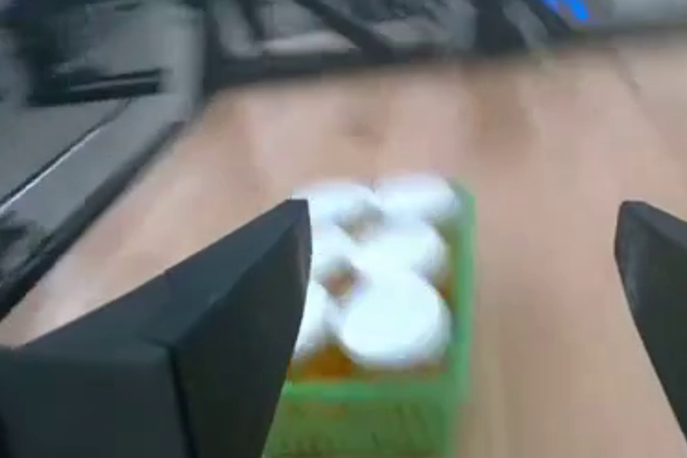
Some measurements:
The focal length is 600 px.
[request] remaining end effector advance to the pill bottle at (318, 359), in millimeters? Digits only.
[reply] 93
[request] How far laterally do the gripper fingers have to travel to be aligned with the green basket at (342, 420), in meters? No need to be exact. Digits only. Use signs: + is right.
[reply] -0.04
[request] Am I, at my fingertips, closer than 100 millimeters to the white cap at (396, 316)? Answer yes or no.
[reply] No.
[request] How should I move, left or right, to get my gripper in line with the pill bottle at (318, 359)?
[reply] left
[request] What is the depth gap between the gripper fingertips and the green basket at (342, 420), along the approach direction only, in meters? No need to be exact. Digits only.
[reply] 0.09
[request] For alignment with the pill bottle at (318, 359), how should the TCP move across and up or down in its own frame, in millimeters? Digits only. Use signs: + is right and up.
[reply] -47, -104
